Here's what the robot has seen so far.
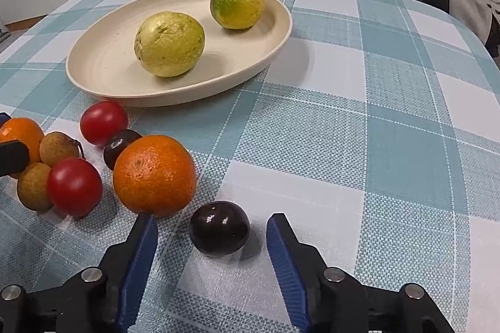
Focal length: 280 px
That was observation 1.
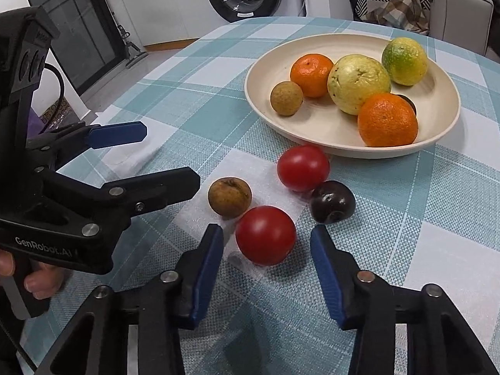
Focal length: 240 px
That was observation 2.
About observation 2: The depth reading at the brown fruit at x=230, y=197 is 136 mm.
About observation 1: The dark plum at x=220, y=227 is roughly 26 mm across.
